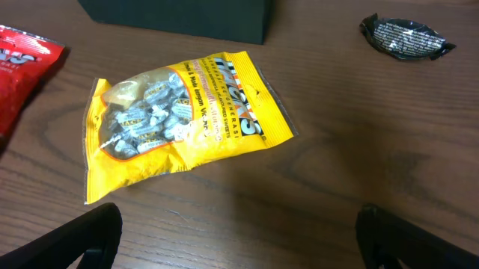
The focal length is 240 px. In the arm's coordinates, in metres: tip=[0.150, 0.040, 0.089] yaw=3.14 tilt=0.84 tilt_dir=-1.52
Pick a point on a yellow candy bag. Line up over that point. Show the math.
Yellow candy bag: pixel (191, 114)
Going straight down, the gripper lands at: (245, 231)
Gap right in the image ~ -0.040 m
Gap up in the image ~ 0.083 m
Image right, in the arm's axes = (cos(yaw), sin(yaw)) = (cos(3.14), sin(3.14)) = (-1.000, 0.002)
Image up, in the arm's axes = (-sin(yaw), cos(yaw)) = (-0.002, -1.000)
Move = gap right * image right + gap up * image up = -0.040 * (-1.000, 0.002) + 0.083 * (-0.002, -1.000) = (0.040, -0.083) m
Goal = tip + move = (0.150, 0.040) + (0.040, -0.083) = (0.190, -0.043) m
Length of the move = sqrt(0.040**2 + (-0.083)**2) = 0.092 m
Lined up already (within 0.02 m)? 0.092 >= 0.02, so no
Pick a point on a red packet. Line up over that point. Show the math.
Red packet: pixel (31, 52)
Going straight down, the gripper lands at: (245, 231)
Gap right in the image ~ -0.217 m
Gap up in the image ~ 0.168 m
Image right, in the arm's axes = (cos(yaw), sin(yaw)) = (cos(3.14), sin(3.14)) = (-1.000, 0.002)
Image up, in the arm's axes = (-sin(yaw), cos(yaw)) = (-0.002, -1.000)
Move = gap right * image right + gap up * image up = -0.217 * (-1.000, 0.002) + 0.168 * (-0.002, -1.000) = (0.217, -0.168) m
Goal = tip + move = (0.150, 0.040) + (0.217, -0.168) = (0.367, -0.128) m
Length of the move = sqrt(0.217**2 + (-0.168)**2) = 0.274 m
Lined up already (within 0.02 m)? 0.274 >= 0.02, so no
